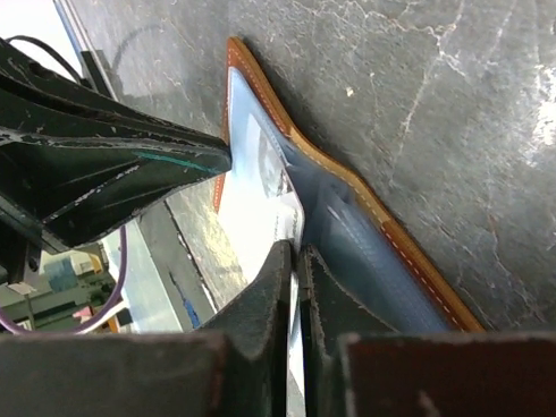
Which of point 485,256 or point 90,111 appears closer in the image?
point 485,256

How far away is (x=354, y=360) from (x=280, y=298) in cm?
6.5

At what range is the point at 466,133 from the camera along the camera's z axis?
0.09 metres

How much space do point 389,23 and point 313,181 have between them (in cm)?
5.4

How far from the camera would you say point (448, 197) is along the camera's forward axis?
0.338 ft

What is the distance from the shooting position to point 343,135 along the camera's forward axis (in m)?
0.13

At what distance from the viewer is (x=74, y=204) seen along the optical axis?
185 mm

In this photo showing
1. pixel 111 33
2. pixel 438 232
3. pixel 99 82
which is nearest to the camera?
pixel 438 232

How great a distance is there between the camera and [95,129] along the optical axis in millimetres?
167

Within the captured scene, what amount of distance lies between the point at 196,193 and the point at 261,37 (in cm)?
14.0

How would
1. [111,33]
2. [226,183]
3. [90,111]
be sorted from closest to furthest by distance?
[90,111]
[226,183]
[111,33]

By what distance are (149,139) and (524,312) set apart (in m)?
0.14

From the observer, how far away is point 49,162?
17.5 cm

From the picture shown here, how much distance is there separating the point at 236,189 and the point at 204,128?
0.05 meters

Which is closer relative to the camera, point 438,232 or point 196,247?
point 438,232

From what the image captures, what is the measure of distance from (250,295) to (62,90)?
0.396 ft

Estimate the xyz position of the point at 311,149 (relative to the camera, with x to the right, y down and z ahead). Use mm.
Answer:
(11, -19, 141)

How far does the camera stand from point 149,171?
19.2 cm

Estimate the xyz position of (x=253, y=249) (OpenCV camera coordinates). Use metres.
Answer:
(-0.011, 0.019, 0.207)

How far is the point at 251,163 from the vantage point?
0.18 m

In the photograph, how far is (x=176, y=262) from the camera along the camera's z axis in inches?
14.61

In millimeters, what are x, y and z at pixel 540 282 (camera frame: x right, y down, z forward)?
(54, 15, 88)
